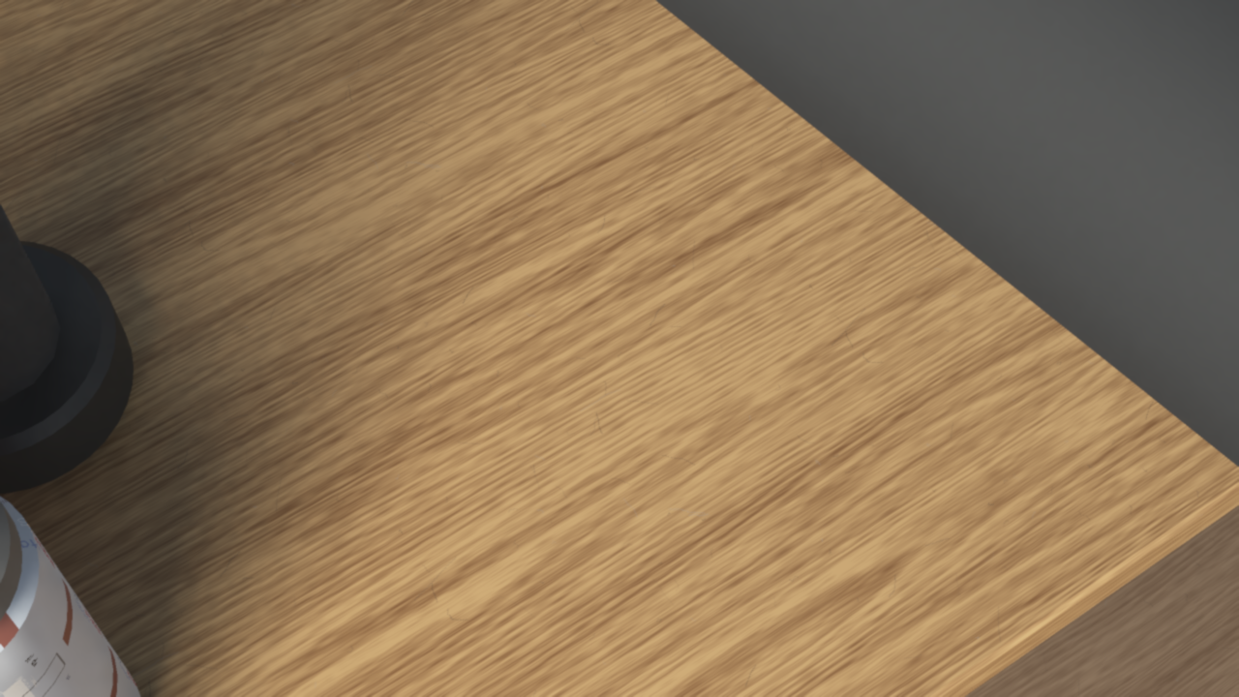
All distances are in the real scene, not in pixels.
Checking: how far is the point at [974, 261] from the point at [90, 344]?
324 mm
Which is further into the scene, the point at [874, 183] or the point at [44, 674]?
The point at [874, 183]
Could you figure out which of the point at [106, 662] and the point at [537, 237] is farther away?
The point at [537, 237]
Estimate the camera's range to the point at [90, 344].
616 mm
